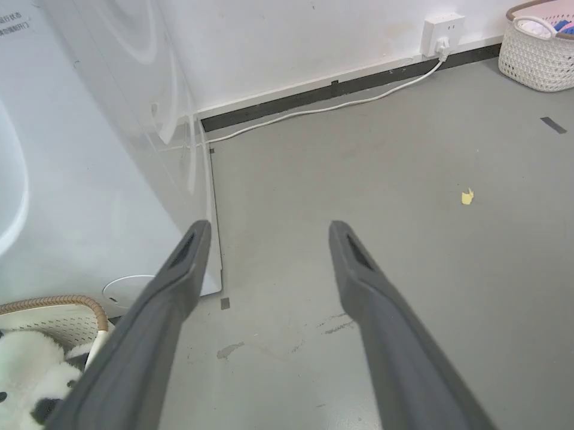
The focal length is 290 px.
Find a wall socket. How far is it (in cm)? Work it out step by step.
Location: (445, 25)
Edges: (423, 32), (460, 38)
Size in the image = sqrt((460 - 423)^2 + (38 - 32)^2) = 37 px
Actual size ≈ 10.7 cm
Distance = focal length * actual size / size in the image = 290 * 10.7 / 37 = 83.9 cm
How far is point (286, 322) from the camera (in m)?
0.51
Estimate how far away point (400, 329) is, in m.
0.07
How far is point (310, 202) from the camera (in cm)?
65.0
